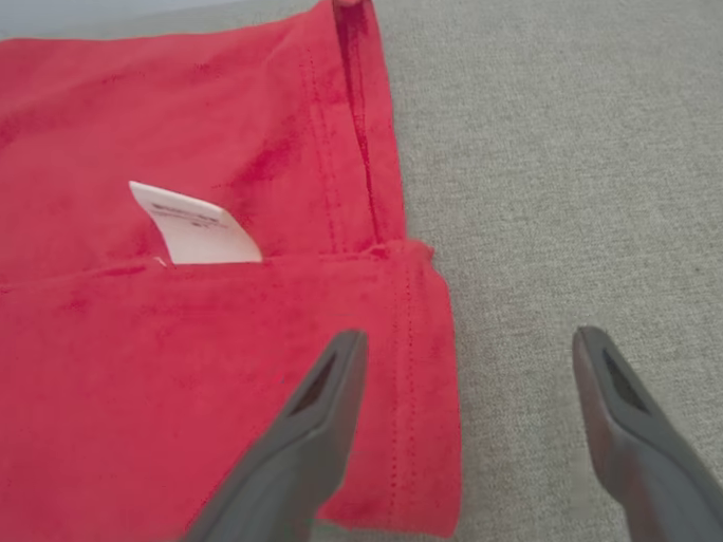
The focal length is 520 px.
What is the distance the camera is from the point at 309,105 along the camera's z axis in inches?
9.08

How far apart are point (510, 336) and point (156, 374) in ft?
0.35

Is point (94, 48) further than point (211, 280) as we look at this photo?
Yes

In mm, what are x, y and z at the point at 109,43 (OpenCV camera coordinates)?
(-114, -104, 282)

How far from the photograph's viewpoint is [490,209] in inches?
7.60

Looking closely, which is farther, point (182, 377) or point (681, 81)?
point (681, 81)

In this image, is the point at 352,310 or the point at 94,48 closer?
the point at 352,310

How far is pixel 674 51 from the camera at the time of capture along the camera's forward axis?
0.24m

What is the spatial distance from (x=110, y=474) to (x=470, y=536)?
10.4cm

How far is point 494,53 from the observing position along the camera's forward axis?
0.25 metres

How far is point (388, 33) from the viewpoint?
0.28 meters

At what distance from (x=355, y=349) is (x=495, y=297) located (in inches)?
3.16

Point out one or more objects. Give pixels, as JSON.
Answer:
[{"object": "white label", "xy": [193, 227]}]

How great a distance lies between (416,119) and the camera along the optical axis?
0.23m

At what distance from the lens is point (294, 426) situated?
86mm

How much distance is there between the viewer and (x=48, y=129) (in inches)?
9.98

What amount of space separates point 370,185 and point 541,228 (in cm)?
6.7

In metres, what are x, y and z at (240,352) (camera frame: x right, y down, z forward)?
(-0.036, 0.025, 0.167)
